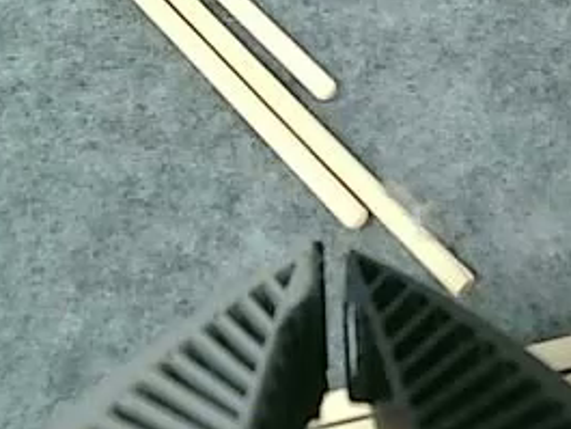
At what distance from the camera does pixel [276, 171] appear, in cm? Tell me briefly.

I'd estimate 20.5cm.

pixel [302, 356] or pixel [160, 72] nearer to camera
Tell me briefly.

Pixel [302, 356].

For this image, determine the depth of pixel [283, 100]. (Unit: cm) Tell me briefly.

Close to 21.1cm.

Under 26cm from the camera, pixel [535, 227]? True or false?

true

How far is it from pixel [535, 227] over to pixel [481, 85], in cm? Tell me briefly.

It's about 3.6cm.

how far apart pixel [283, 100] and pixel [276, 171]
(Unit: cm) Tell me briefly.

About 1.6cm, straight-line.

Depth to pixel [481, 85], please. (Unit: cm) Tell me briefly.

Pixel [481, 85] sits about 20.7cm away.

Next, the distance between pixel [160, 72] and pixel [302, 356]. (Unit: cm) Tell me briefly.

Somewhere around 11.8cm.

